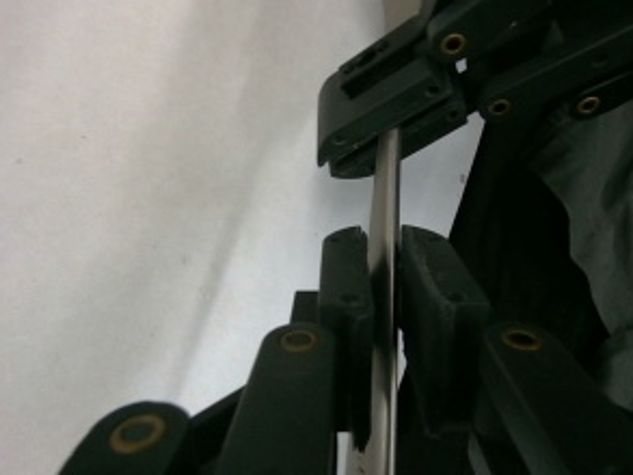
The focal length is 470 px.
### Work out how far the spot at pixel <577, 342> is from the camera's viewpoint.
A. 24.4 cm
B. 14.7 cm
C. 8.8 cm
A

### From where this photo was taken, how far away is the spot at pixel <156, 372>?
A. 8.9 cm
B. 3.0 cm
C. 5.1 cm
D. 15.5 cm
D

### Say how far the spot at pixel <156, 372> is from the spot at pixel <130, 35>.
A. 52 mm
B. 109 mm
B

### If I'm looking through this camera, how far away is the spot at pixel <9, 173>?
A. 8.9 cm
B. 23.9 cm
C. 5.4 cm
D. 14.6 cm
D

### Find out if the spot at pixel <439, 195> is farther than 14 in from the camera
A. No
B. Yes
A

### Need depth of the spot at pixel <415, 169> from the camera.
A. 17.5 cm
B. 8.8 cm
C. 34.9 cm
A

